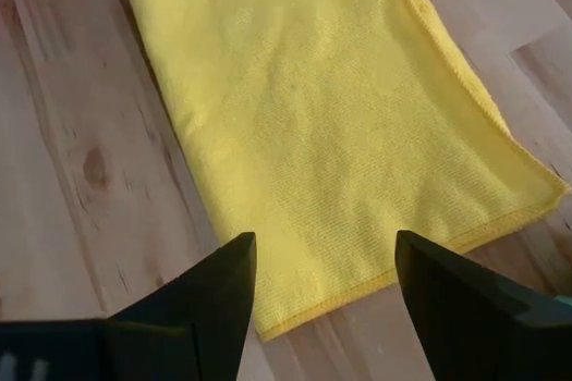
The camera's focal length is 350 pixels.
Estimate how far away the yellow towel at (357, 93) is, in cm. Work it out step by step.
Physical span: about 19.4 cm
Endpoints: (190, 168), (456, 50)
Apparent span = sqrt((456 - 190)^2 + (168 - 50)^2) = 291 px
Distance = focal length * physical span / apparent span = 350 * 19.4 / 291 = 23.3 cm
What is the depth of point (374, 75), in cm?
23.8
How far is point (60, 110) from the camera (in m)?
0.278
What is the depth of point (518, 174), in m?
0.201
